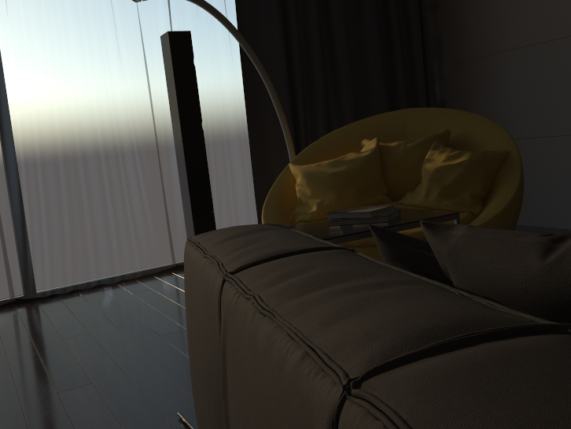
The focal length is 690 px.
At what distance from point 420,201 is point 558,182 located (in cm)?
181

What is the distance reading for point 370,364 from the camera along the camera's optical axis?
70 centimetres

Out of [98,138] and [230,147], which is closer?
[98,138]

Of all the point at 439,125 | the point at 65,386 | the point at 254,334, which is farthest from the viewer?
the point at 439,125

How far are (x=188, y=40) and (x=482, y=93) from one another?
155 inches

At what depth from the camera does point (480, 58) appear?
5.58 meters

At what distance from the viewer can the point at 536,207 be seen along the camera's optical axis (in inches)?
203

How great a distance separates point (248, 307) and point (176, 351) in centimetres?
225

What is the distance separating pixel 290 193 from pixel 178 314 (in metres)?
0.94

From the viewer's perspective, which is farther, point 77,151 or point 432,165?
point 77,151

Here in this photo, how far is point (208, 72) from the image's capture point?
18.1ft

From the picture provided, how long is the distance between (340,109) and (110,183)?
1889 mm

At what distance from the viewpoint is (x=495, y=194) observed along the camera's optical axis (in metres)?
3.55

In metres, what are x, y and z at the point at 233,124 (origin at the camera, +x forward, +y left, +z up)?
(5.61, 0.40, 0.72)

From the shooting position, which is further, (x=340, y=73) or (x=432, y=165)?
(x=340, y=73)

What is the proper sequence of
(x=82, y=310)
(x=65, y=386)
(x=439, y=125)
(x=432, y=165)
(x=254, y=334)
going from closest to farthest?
(x=254, y=334) < (x=65, y=386) < (x=432, y=165) < (x=439, y=125) < (x=82, y=310)

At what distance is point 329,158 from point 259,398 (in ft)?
11.3

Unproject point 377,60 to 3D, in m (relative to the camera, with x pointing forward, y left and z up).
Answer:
(5.80, -0.78, 1.31)

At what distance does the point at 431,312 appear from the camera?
78 centimetres

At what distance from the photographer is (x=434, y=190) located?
363cm

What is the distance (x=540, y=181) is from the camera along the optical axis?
5.08 m

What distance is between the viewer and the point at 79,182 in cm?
506

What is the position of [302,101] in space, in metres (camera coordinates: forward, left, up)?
(5.49, -0.13, 0.89)
